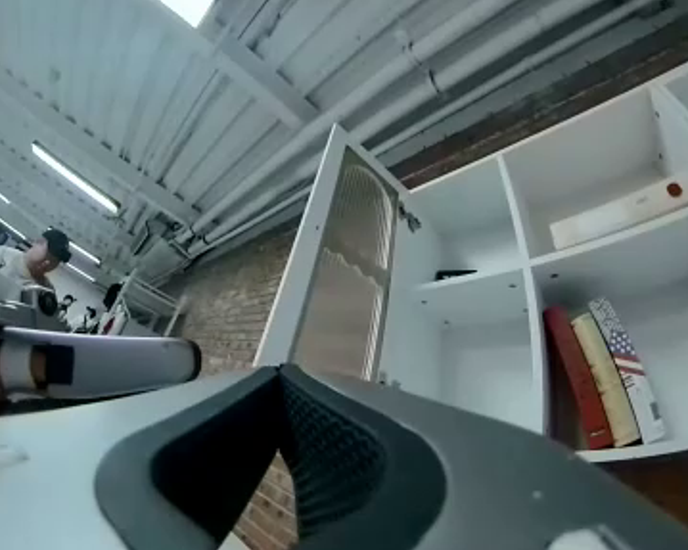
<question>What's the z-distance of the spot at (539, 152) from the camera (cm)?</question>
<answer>64.0 cm.</answer>
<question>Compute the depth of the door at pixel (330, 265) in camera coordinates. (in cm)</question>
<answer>54.1 cm.</answer>
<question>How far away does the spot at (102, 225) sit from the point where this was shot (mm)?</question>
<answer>3365 mm.</answer>
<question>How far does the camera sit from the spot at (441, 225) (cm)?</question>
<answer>91.7 cm.</answer>
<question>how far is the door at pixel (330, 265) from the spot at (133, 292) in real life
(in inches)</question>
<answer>108.1 in.</answer>
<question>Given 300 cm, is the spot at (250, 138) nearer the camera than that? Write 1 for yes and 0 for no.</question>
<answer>1</answer>
